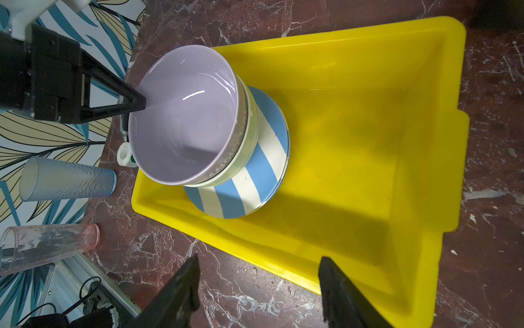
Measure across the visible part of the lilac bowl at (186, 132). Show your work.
Real size ≈ 14.9 cm
Edges: (167, 184), (211, 49)
Size in the image = √((211 − 167)² + (184 − 49)²) = 142 px
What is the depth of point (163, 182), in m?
0.20
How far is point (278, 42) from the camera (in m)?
0.22
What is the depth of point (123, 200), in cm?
45.0
